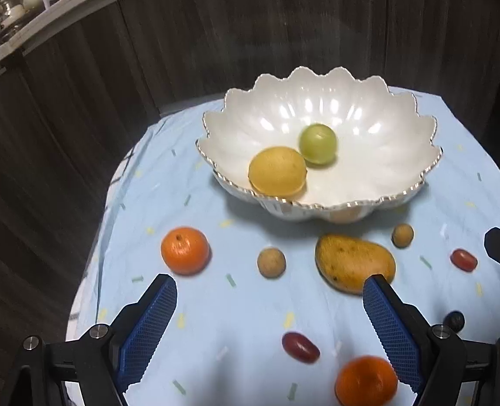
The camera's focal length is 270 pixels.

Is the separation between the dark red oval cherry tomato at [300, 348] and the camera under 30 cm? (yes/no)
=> Yes
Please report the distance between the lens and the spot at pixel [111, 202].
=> ~33.2 cm
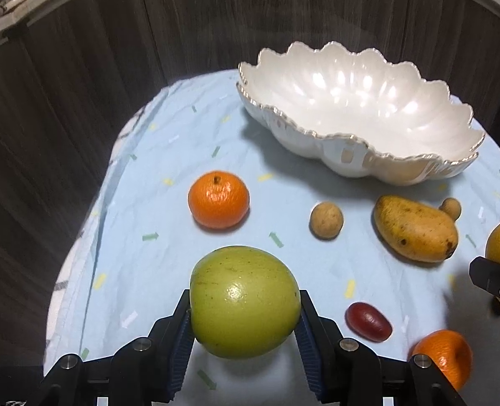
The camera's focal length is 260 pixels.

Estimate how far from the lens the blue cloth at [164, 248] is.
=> ~19.1 cm
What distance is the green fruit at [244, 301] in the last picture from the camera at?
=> ~8.1 cm
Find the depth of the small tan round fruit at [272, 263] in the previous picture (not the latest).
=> ~23.0 cm
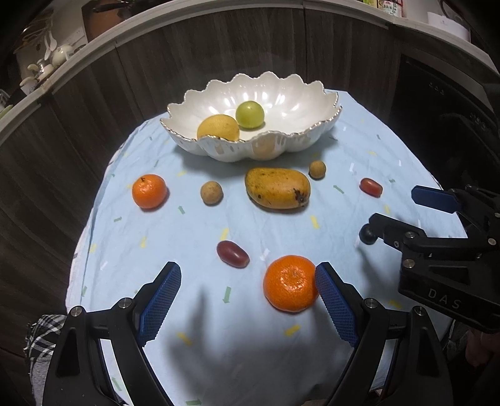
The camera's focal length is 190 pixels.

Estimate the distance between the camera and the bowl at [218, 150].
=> ~20.2 cm
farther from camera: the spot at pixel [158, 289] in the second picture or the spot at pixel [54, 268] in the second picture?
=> The spot at pixel [54, 268] in the second picture
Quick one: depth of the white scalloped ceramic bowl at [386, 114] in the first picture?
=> ~32.4 cm
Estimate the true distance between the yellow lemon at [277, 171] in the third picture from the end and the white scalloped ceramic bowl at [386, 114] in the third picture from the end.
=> ~19.9 cm
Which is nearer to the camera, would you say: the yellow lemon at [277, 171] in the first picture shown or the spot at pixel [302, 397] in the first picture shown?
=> The spot at pixel [302, 397] in the first picture shown
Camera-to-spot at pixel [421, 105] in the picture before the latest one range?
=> ~28.2 cm
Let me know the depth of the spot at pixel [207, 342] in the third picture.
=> ~13.0 cm
